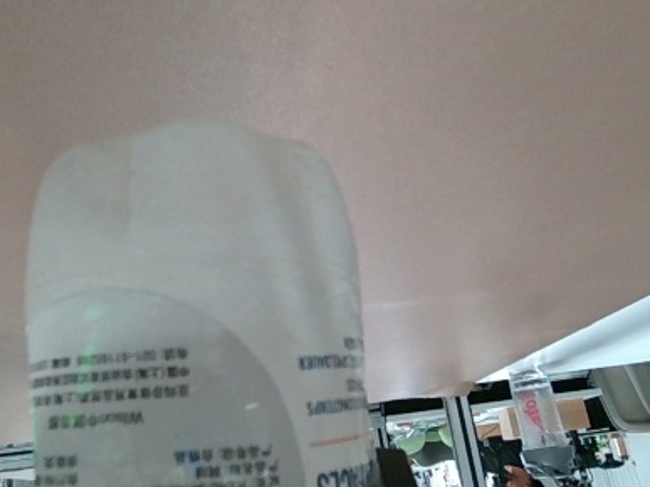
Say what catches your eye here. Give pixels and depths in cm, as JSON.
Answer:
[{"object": "can", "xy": [188, 398], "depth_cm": 10.0}]

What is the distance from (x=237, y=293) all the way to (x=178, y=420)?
0.02 m

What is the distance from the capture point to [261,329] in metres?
0.11

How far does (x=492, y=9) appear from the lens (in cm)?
22.8

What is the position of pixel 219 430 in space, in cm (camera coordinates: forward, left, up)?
(10.0, 1.7, -2.9)

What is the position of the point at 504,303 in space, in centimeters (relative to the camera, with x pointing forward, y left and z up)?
(65.5, -17.6, -5.9)

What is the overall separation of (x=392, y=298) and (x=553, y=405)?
847 mm

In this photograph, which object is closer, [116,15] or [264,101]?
[116,15]

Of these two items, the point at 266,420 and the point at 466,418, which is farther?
the point at 466,418

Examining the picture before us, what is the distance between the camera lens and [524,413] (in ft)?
4.28

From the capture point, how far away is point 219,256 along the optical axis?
10.8cm

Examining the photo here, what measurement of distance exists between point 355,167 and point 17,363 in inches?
17.58

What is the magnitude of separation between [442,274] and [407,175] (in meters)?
0.20

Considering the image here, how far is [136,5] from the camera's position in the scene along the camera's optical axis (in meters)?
0.20

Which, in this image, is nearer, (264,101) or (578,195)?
(264,101)

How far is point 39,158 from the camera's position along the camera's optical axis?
0.27 metres

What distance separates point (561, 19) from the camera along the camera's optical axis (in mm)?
240

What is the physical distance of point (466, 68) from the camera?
260mm
